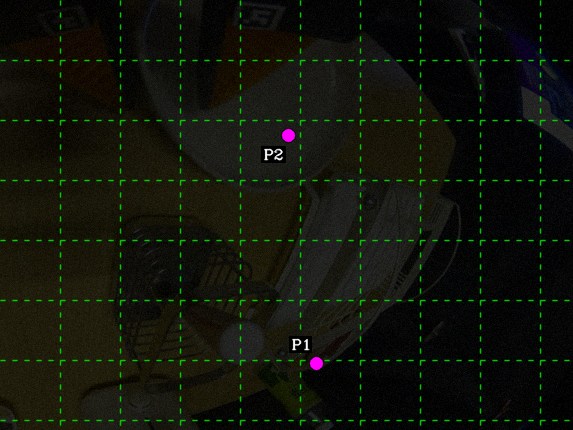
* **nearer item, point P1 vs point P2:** point P2
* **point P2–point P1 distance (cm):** 62
